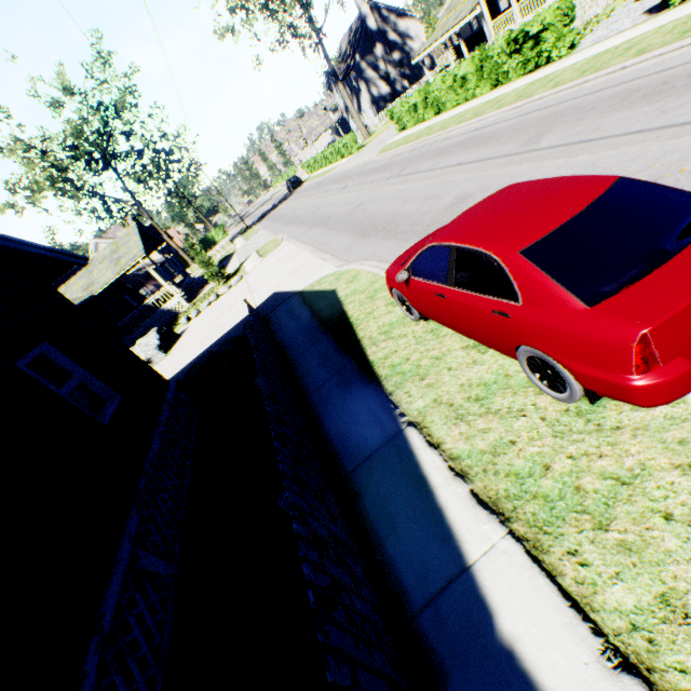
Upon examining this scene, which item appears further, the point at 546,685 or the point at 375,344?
the point at 375,344

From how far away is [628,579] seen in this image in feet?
7.73

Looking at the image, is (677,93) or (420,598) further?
(677,93)

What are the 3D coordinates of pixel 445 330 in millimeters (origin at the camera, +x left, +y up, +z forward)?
(-1593, 233, 5512)

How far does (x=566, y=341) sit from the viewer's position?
2889 millimetres

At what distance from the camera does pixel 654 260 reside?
2.67m

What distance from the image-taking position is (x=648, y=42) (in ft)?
31.2

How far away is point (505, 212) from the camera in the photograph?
3736 millimetres

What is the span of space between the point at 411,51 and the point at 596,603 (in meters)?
58.6

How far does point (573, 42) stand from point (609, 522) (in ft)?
63.4

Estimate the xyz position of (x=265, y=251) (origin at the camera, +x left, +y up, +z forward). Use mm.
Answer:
(5369, 6306, 23062)

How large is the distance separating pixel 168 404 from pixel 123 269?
19961 mm

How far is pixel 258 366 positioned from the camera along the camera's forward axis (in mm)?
5730

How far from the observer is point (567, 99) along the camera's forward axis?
10.3 meters

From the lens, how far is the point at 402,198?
13.0 m

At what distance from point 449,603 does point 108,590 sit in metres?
3.88

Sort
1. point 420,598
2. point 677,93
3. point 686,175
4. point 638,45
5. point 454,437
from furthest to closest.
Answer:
point 638,45, point 677,93, point 686,175, point 454,437, point 420,598

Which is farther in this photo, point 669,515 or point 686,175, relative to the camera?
point 686,175

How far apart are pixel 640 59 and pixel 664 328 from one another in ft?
37.4

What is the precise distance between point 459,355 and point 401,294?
155 cm

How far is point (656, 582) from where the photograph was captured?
227 cm

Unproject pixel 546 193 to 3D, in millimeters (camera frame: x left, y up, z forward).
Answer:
(-2082, 1568, 3572)

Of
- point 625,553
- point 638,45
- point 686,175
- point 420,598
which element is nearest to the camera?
point 625,553
